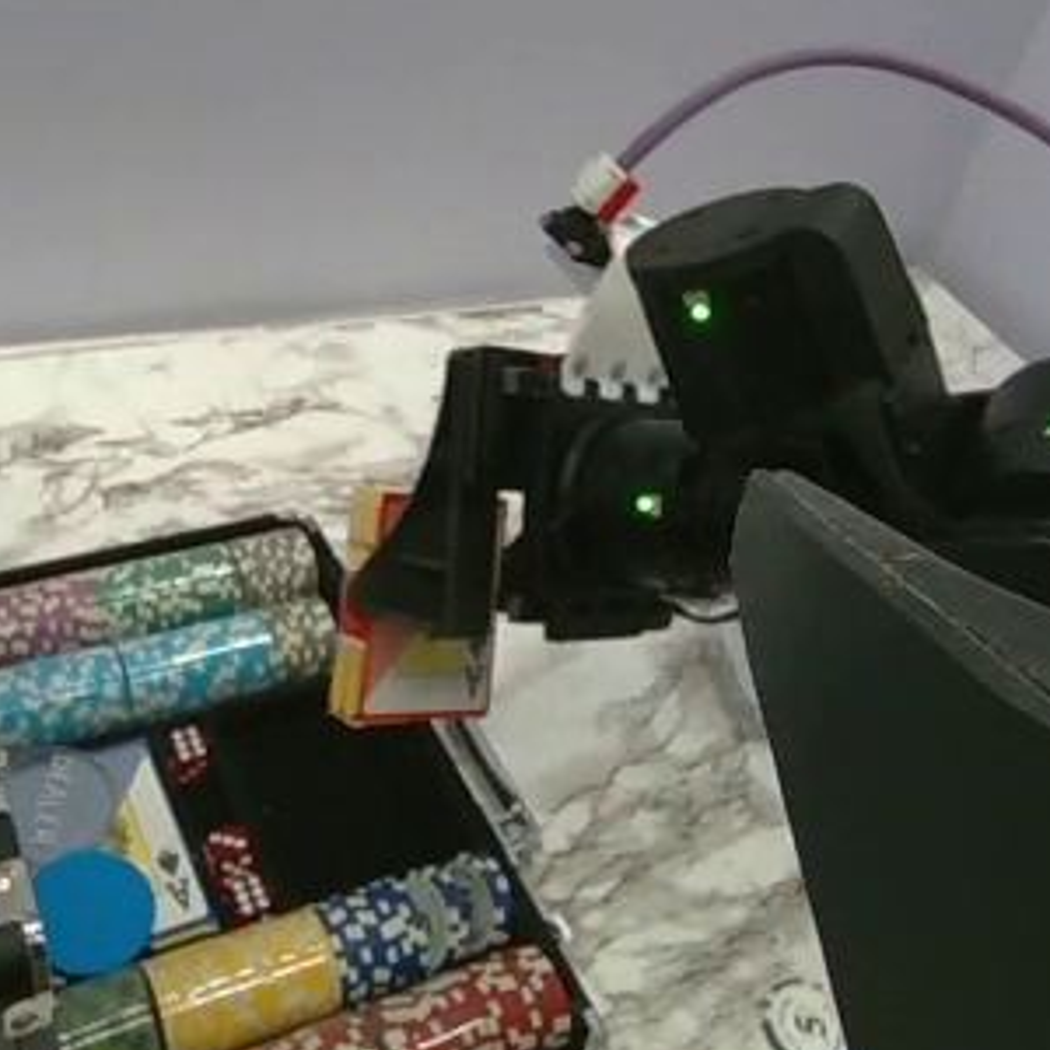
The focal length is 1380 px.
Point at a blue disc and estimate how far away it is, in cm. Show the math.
Location: (99, 904)
Edges: (85, 850), (113, 969)
Span in the image = √((113 - 85)² + (969 - 850)²) = 122 px
True span ≈ 4.7 cm
Depth = focal length × true span / span in the image = 1380 × 4.7 / 122 = 53.2 cm
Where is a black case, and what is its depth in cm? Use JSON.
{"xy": [432, 792], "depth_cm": 58.6}
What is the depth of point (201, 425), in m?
0.79
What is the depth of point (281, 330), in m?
0.88
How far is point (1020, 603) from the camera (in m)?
0.10
